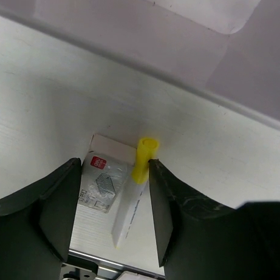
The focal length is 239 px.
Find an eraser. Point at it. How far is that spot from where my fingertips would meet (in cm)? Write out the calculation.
Where the fingertips would meet: pixel (114, 164), depth ~ 14.9 cm
Eraser: pixel (102, 182), depth ~ 15.1 cm
Forward = object depth - fingertip depth = 15.1 - 14.9 = 0.2 cm
Right of the fingertips ~ -0.8 cm
Down from the fingertips ~ 1.2 cm
Straight-line distance = sqrt(forward**2 + right**2 + down**2) = sqrt(0.2**2 + (-0.8)**2 + 1.2**2) = 1.5 cm
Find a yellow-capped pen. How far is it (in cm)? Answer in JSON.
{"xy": [134, 196], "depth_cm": 17.1}
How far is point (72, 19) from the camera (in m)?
0.11
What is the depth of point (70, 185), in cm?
11.9
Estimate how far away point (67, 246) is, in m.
0.12
